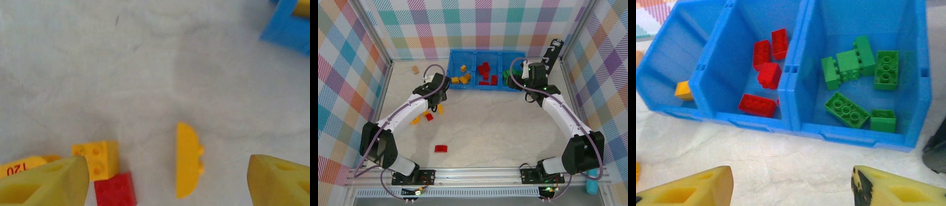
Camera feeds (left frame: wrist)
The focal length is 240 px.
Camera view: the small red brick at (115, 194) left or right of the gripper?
left
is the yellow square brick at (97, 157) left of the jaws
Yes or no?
Yes
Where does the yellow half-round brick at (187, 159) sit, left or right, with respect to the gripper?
right
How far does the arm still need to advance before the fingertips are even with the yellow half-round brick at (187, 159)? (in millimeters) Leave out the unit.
87
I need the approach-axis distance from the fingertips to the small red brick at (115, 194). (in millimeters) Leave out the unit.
81
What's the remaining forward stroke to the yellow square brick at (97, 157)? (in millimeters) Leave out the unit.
88
